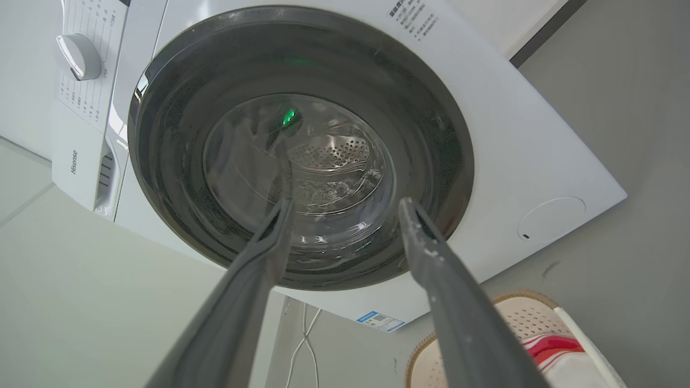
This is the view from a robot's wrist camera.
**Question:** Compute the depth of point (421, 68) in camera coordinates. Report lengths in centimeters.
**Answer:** 27.3

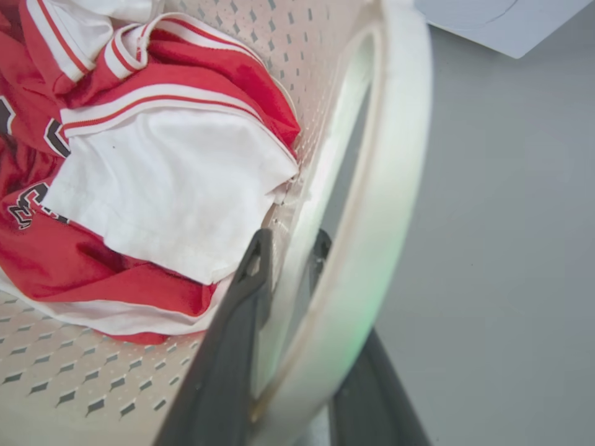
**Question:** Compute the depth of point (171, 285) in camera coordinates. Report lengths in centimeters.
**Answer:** 20.4

